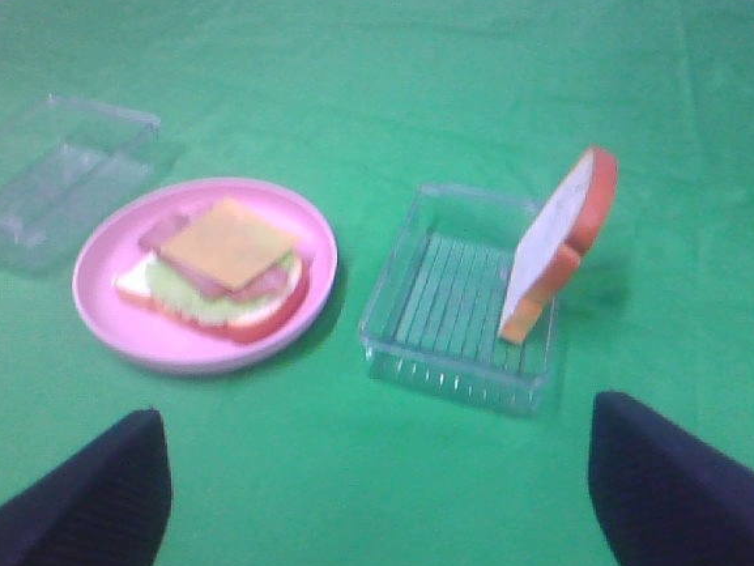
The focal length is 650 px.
Looking through the wrist camera, on which side of the gripper would you not find the orange crust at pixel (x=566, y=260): left or right? Format: JSON
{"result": "left"}
If the camera pans right, does the orange crust leave the frame later or earlier than whatever is at the centre right now? Format: JSON
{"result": "later"}
